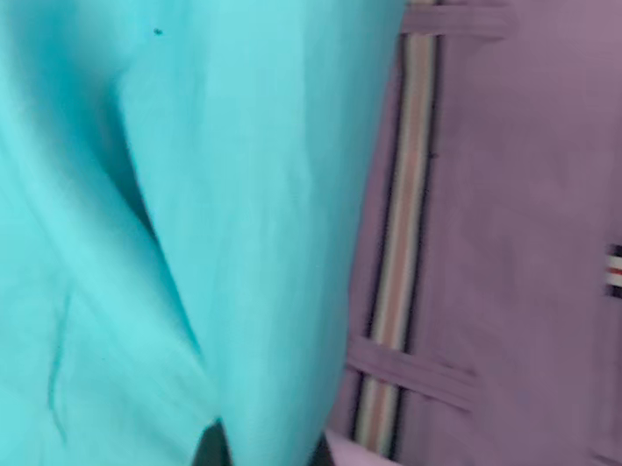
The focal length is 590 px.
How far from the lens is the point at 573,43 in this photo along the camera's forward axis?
0.258 m

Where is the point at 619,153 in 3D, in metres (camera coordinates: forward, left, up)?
(0.259, -0.126, 0.033)

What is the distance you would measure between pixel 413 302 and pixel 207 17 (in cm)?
20.0

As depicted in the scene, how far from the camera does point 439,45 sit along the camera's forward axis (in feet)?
0.892

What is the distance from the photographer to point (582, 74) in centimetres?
25.9

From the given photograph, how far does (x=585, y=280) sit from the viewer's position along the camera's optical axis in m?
0.259

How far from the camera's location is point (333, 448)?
25.7cm

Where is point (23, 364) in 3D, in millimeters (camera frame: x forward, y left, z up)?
(120, 59, -25)

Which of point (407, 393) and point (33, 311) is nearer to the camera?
point (33, 311)

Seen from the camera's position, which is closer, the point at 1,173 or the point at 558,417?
the point at 1,173

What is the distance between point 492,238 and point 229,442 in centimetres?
20.7

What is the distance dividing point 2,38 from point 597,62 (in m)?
0.235

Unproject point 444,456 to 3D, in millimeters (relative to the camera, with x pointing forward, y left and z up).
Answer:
(255, -50, -79)

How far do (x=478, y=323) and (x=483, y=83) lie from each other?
0.321ft

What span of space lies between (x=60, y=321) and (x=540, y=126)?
0.219 metres

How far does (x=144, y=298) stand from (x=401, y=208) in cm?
18.8

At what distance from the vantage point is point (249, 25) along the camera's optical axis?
0.084m

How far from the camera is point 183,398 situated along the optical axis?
106 millimetres

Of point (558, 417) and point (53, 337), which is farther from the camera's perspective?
point (558, 417)

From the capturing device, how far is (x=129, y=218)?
11.2cm

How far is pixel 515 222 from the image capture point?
0.268m
